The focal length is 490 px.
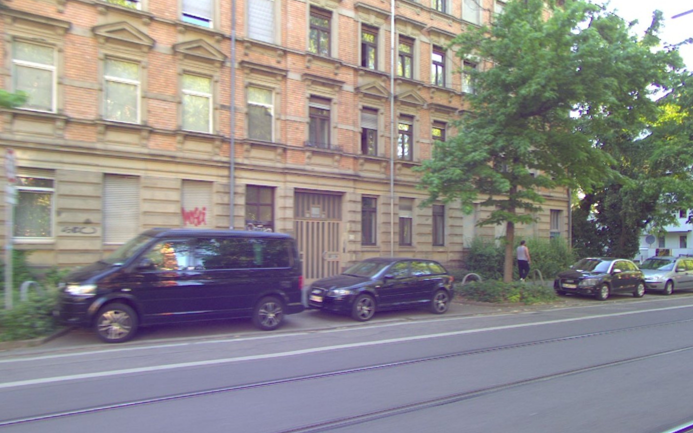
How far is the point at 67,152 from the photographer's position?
13928 mm

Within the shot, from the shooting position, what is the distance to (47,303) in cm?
900

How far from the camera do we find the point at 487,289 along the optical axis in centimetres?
1527

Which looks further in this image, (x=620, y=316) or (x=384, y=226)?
(x=384, y=226)

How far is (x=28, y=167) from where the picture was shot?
13498mm

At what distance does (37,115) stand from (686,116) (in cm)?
2900

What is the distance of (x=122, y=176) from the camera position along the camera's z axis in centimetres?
1501

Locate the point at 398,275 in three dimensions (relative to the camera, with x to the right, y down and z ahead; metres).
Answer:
(1.29, 1.43, 12.42)

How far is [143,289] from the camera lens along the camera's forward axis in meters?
8.51

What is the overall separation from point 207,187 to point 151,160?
2062mm

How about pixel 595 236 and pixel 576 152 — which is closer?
pixel 576 152

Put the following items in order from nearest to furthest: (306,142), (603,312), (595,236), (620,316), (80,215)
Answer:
(620,316), (603,312), (80,215), (306,142), (595,236)

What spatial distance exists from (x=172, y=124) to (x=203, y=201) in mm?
2614

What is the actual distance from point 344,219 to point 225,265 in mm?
10367

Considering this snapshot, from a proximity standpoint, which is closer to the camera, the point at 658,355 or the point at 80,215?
the point at 658,355

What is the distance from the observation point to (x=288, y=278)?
10.3 meters

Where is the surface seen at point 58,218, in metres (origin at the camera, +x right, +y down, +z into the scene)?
(-8.32, 0.03, 13.69)

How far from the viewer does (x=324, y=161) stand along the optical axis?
1903 cm

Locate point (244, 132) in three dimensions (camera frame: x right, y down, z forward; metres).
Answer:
(-3.60, -2.83, 17.14)

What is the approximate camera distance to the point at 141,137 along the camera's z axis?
15128mm

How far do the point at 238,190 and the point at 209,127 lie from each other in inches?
89.7

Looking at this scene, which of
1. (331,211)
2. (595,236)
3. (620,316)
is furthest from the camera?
(595,236)

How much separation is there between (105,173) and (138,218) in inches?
63.6
